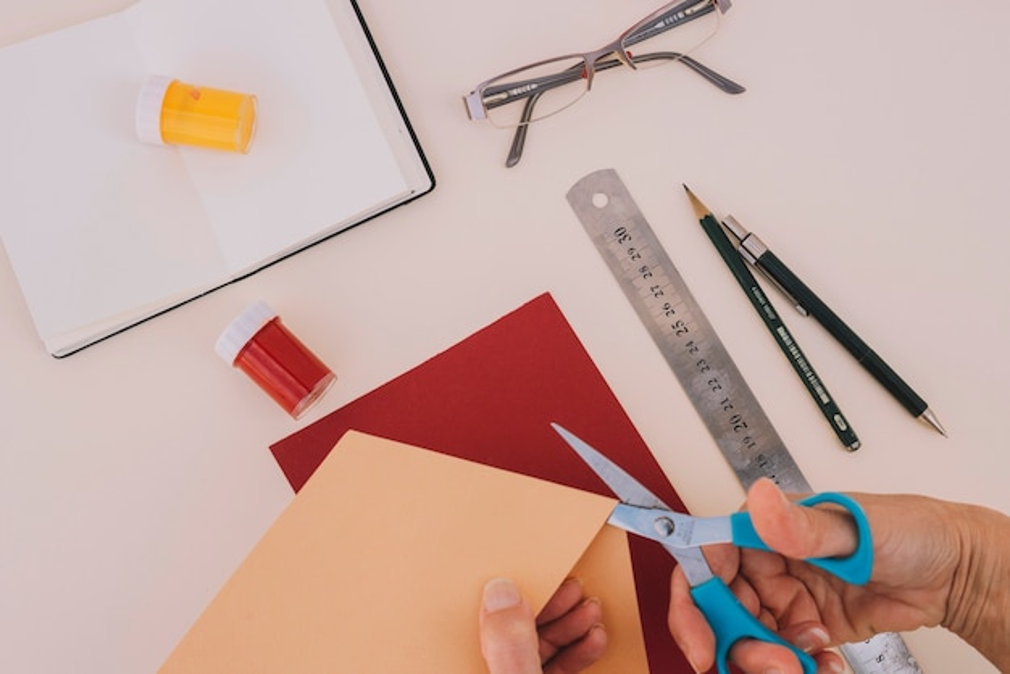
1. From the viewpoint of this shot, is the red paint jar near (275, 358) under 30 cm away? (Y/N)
N
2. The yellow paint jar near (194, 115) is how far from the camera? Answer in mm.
542
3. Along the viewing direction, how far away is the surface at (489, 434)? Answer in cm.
53.6
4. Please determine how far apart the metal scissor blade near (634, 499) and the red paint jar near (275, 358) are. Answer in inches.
6.7
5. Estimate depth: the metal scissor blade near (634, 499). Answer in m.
0.495
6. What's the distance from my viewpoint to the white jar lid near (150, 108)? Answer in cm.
53.9
